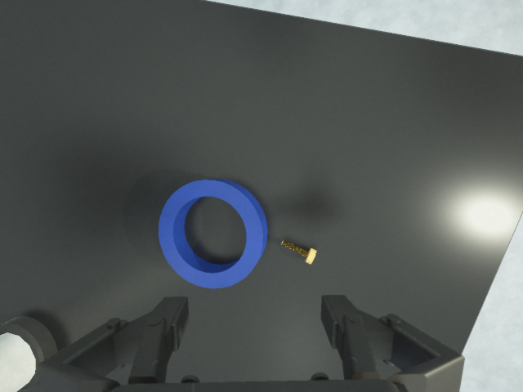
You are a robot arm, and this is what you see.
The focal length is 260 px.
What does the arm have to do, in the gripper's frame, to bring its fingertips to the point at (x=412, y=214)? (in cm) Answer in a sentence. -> Head 14.3 cm to the right, 1.1 cm up and 12.0 cm forward.
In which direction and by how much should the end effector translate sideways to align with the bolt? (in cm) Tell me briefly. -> That's 4.5 cm to the right.
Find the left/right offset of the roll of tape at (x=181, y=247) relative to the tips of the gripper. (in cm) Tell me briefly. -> 7.6 cm to the left, roughly.
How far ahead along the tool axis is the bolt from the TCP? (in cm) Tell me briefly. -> About 13.0 cm along the axis.
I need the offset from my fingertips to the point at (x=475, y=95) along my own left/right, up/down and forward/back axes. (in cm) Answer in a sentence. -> The point at (x=475, y=95) is 18.5 cm to the right, 11.4 cm up and 11.9 cm forward.
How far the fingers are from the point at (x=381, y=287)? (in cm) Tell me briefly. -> About 18.0 cm straight-line.
